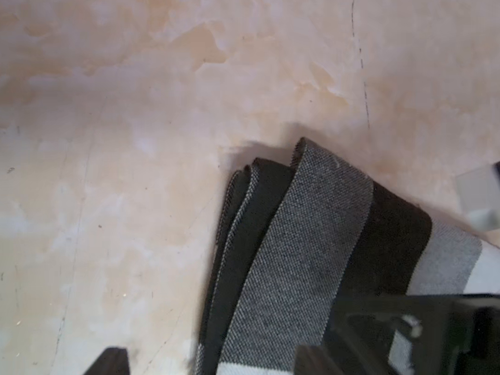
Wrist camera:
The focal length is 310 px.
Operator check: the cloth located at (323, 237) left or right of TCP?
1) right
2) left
1) right
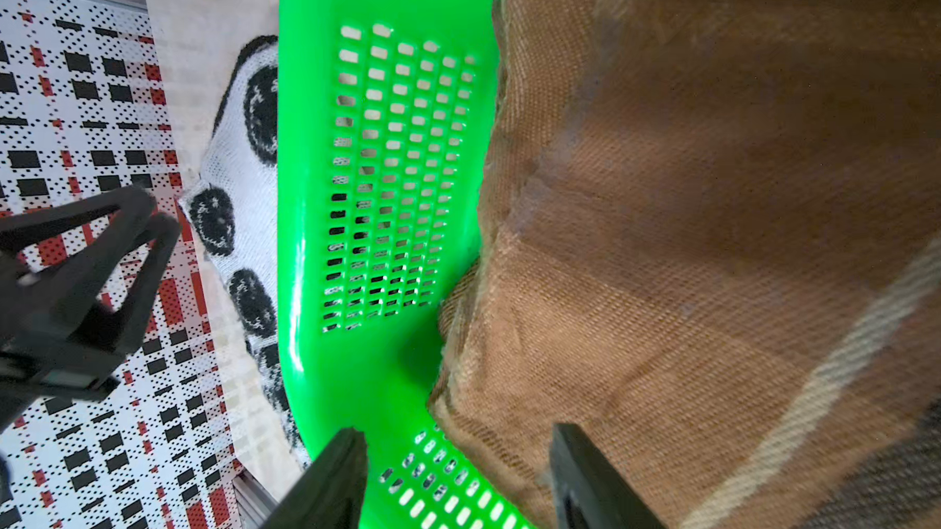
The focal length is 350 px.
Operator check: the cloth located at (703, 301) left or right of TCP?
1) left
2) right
2) right
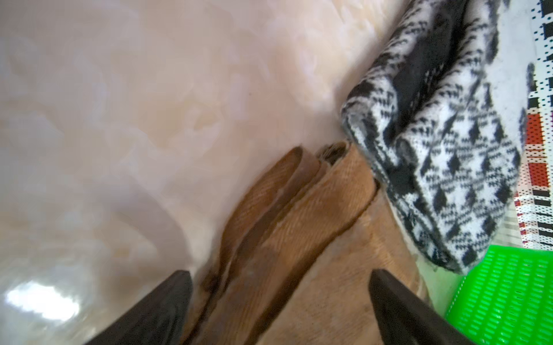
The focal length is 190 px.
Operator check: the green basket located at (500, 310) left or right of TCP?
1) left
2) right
2) right
